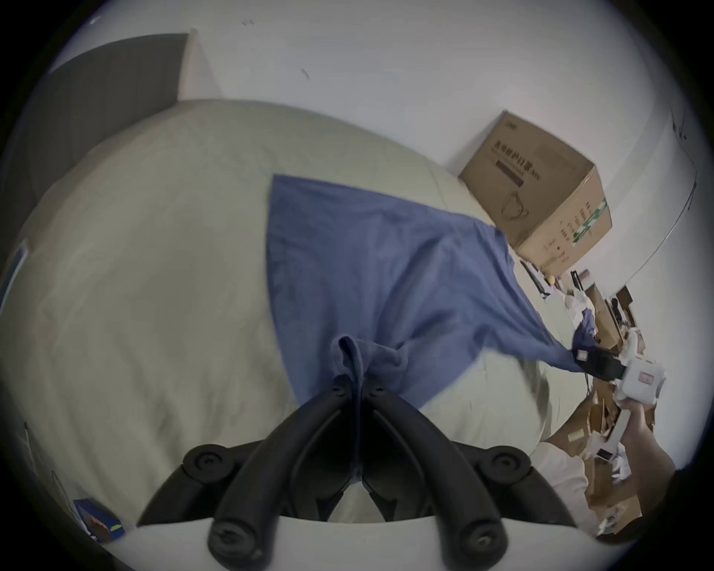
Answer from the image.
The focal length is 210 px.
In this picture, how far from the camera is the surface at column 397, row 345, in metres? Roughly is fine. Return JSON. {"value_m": 0.21}
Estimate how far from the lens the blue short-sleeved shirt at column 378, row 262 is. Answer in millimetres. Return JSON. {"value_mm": 262}
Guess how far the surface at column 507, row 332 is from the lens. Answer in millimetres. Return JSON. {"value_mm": 304}
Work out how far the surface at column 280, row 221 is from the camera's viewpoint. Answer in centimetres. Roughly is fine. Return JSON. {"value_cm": 25}
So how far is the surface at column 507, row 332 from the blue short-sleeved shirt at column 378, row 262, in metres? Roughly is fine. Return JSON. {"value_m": 0.26}
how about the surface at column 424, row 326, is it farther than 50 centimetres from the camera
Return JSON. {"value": false}
